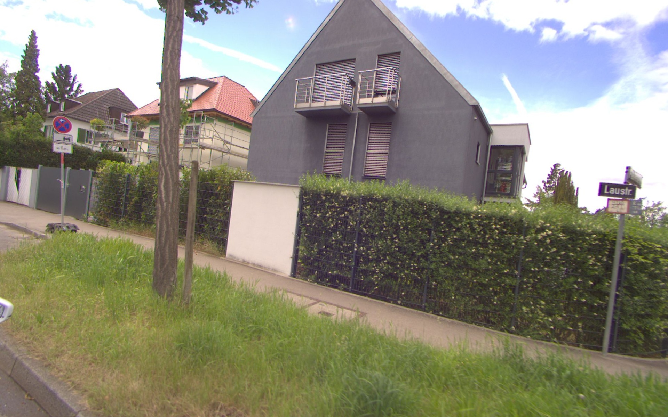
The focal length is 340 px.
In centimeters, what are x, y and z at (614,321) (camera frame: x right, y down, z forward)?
(394, 142, 485)

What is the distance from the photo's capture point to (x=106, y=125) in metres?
27.5

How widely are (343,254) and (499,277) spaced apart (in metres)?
2.78

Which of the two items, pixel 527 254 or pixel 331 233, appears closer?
pixel 527 254

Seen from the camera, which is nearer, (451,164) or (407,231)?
(407,231)

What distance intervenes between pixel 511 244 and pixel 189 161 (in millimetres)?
23561

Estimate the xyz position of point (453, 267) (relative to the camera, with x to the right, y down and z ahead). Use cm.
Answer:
(192, 77, 558)

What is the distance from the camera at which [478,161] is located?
1440 centimetres

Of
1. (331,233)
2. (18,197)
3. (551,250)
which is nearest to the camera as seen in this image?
(551,250)

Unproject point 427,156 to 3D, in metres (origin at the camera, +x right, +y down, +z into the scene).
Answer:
(3.52, -2.25, 13.15)

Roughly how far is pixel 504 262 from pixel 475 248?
514mm

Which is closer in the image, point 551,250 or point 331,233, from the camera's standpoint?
point 551,250

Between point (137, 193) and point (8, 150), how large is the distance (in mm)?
11015

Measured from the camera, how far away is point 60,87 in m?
40.2

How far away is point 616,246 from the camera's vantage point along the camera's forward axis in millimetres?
5116

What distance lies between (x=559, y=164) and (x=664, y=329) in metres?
52.3

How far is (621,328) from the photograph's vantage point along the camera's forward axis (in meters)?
5.16

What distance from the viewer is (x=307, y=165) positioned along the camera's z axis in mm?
16099

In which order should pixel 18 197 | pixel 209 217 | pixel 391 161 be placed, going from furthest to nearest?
pixel 18 197 → pixel 391 161 → pixel 209 217

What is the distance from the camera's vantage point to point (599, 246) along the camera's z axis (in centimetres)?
512

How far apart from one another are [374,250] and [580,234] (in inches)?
123

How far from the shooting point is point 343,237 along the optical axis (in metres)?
6.48

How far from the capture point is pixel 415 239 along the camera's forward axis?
574cm
